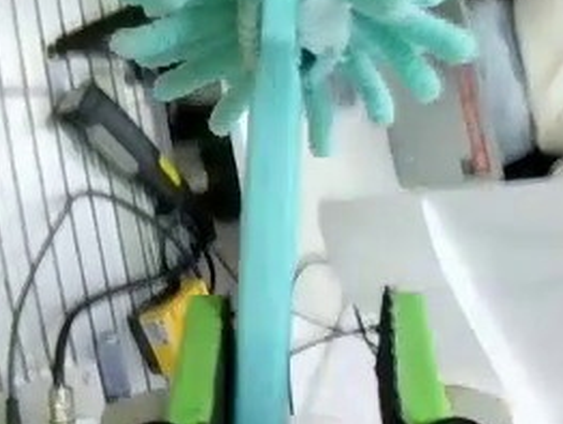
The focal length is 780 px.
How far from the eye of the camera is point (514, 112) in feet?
5.46

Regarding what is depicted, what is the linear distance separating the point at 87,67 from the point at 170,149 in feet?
0.45

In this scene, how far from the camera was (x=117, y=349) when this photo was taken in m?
0.78

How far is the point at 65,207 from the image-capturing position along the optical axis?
766 mm

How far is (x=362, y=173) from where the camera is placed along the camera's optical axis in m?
1.03

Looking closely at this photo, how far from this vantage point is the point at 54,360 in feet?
2.20

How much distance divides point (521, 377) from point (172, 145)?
18.32 inches

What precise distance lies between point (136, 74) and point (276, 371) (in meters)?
0.75

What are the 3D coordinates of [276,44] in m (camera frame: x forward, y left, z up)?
(0.139, 0.001, 0.030)

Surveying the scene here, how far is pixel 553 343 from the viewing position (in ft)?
2.45

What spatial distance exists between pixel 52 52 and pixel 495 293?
463 millimetres

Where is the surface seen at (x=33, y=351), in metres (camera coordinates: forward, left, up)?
(0.708, 0.232, -0.136)

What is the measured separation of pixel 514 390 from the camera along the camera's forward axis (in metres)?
0.80

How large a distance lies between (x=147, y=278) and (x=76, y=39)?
11.60 inches

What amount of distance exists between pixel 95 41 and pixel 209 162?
294mm

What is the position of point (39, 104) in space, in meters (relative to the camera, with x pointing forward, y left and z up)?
(0.754, 0.243, 0.106)

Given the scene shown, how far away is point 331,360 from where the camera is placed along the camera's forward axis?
906 mm

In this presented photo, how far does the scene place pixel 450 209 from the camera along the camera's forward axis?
669 millimetres
